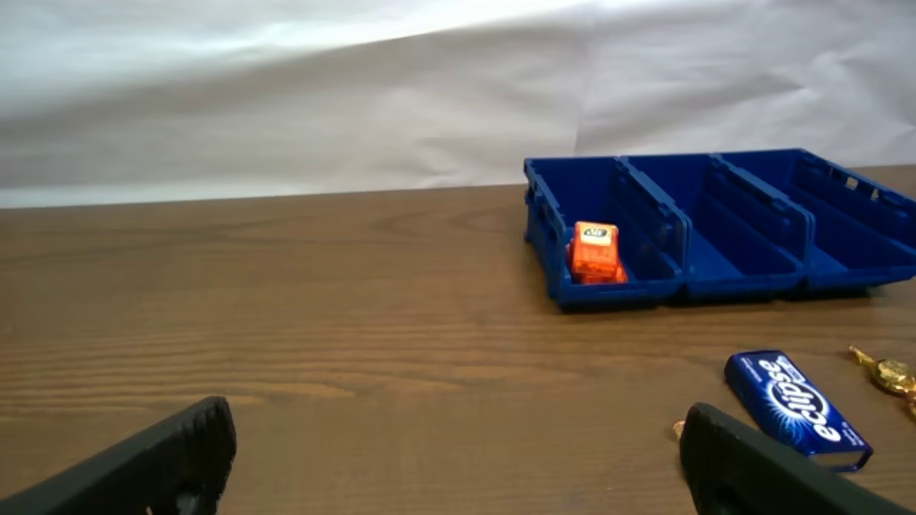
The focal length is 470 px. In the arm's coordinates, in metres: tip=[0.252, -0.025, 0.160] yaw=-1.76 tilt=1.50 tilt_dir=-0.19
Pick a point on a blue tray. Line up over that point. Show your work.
Blue tray: at (616, 292)
Going straight down, the gripper lands: below the picture
Gap right in the picture ~ 0.119 m
Gap up in the picture ~ 0.248 m
Picture right, in the arm's axes = (cos(yaw), sin(yaw)) = (cos(-1.76), sin(-1.76)) = (-0.188, -0.982)
Picture up, in the arm's axes = (-sin(yaw), cos(yaw)) = (0.982, -0.188)
Move = gap right * picture right + gap up * picture up = 0.119 * (-0.188, -0.982) + 0.248 * (0.982, -0.188) = (0.221, -0.163) m
New position = tip + move = (0.252, -0.025) + (0.221, -0.163) = (0.473, -0.188) m
Length of the move = sqrt(0.221**2 + (-0.163)**2) = 0.275 m
Lined up before moving (within 0.02 m)? 0.275 >= 0.02, so no
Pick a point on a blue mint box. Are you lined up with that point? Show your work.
Blue mint box: at (797, 408)
Going straight down, the gripper lands: below the picture
Gap right in the picture ~ 0.199 m
Gap up in the picture ~ 0.138 m
Picture right, in the arm's axes = (cos(yaw), sin(yaw)) = (cos(-1.76), sin(-1.76)) = (-0.188, -0.982)
Picture up, in the arm's axes = (-sin(yaw), cos(yaw)) = (0.982, -0.188)
Move = gap right * picture right + gap up * picture up = 0.199 * (-0.188, -0.982) + 0.138 * (0.982, -0.188) = (0.098, -0.221) m
New position = tip + move = (0.252, -0.025) + (0.098, -0.221) = (0.350, -0.246) m
Length of the move = sqrt(0.098**2 + (-0.221)**2) = 0.242 m
Lined up (within 0.02 m)? 0.242 >= 0.02, so no
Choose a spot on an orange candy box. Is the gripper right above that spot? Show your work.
Orange candy box: at (597, 251)
Going straight down, the gripper lands: below the picture
Gap right in the picture ~ 0.107 m
Gap up in the picture ~ 0.279 m
Picture right, in the arm's axes = (cos(yaw), sin(yaw)) = (cos(-1.76), sin(-1.76)) = (-0.188, -0.982)
Picture up, in the arm's axes = (-sin(yaw), cos(yaw)) = (0.982, -0.188)
Move = gap right * picture right + gap up * picture up = 0.107 * (-0.188, -0.982) + 0.279 * (0.982, -0.188) = (0.254, -0.158) m
New position = tip + move = (0.252, -0.025) + (0.254, -0.158) = (0.506, -0.183) m
Length of the move = sqrt(0.254**2 + (-0.158)**2) = 0.299 m
Lined up (within 0.02 m)? 0.299 >= 0.02, so no
